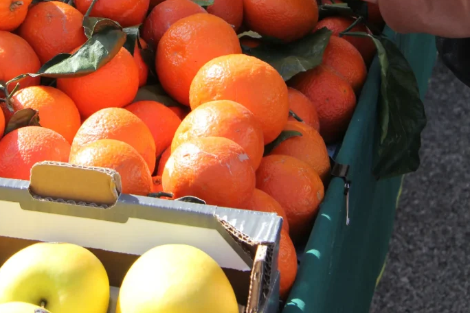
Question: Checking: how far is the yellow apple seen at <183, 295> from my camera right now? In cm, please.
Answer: ~69.3 cm

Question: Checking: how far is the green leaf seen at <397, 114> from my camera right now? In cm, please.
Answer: ~110.1 cm

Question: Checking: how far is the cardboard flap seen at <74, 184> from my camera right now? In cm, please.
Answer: ~74.3 cm

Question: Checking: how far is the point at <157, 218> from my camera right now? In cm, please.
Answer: ~73.9 cm

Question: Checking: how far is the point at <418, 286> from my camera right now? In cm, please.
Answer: ~149.2 cm

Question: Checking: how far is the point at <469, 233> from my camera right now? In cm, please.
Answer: ~160.6 cm

